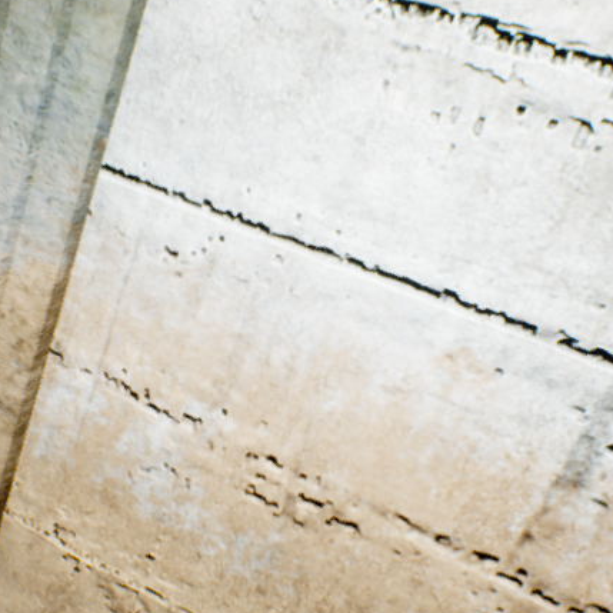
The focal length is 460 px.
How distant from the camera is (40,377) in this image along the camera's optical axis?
0.76 meters

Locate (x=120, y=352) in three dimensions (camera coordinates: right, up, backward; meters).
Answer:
(-0.32, -0.08, -0.75)

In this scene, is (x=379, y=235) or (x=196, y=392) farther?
(x=196, y=392)

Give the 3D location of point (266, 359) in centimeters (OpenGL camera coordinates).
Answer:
(-7, -9, -72)

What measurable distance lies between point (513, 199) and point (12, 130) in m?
0.74

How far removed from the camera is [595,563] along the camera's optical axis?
0.68 metres

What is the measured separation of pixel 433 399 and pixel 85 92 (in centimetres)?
70

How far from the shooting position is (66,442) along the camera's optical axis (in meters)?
0.77

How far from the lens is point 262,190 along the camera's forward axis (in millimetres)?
702

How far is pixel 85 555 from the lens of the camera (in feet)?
2.56

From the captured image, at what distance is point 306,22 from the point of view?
681 mm

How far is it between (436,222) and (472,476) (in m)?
0.37

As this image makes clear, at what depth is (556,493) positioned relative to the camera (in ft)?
2.23

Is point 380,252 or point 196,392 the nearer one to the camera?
point 380,252

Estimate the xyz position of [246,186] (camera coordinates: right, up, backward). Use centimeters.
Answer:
(-9, 18, -70)

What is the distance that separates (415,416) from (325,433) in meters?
0.14

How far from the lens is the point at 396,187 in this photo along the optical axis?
68cm

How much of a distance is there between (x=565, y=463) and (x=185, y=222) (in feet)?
2.16

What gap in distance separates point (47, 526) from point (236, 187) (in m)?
0.72

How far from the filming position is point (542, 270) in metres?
0.67
